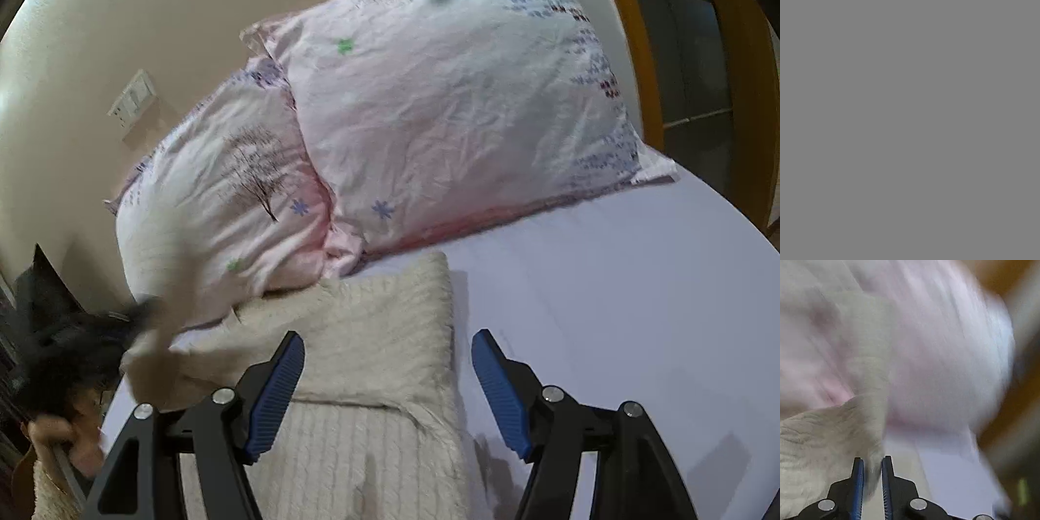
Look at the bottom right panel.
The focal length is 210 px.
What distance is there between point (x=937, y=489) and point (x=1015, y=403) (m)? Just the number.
1.493
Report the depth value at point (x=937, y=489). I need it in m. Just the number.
0.403
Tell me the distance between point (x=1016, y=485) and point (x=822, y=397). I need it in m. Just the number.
2.763
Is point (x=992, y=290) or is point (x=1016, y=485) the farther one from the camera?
point (x=1016, y=485)
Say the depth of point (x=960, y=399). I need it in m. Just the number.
0.467
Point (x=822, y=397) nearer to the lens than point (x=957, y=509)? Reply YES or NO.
YES
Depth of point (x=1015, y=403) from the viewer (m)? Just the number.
1.640
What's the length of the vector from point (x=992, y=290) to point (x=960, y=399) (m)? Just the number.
0.337
